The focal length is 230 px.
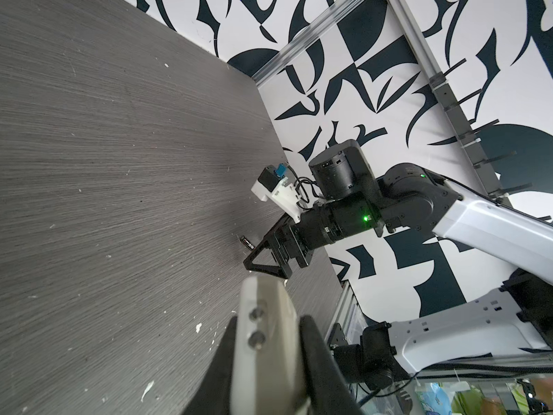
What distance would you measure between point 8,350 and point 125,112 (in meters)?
0.265

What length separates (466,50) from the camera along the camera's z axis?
1.902ft

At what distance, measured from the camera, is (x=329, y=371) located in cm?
6.6

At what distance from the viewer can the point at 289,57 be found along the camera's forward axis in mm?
761

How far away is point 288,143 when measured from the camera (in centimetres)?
81.6

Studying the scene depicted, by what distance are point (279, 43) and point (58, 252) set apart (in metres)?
0.768

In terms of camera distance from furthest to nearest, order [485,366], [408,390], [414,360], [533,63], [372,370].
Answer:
[408,390]
[485,366]
[533,63]
[372,370]
[414,360]

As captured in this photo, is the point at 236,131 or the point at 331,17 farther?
the point at 331,17

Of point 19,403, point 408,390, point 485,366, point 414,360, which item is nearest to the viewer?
point 19,403

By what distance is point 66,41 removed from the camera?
0.275 meters

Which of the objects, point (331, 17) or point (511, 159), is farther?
point (331, 17)

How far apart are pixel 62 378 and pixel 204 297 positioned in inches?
5.93

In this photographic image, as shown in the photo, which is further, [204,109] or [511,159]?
[511,159]

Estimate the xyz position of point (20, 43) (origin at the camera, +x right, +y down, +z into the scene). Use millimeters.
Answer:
(-274, -163, 232)

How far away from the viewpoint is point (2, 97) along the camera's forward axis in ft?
0.675

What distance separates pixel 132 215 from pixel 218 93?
1.253ft

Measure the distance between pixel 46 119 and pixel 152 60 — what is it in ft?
0.741

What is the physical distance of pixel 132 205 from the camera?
0.274 meters

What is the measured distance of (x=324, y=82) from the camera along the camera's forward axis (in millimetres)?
735

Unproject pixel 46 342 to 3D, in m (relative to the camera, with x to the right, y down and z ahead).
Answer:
(-0.181, 0.098, 0.181)

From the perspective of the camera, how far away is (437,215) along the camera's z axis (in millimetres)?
281

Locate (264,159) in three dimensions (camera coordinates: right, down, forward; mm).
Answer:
(-33, -123, 620)

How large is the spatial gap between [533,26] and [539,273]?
0.578 meters
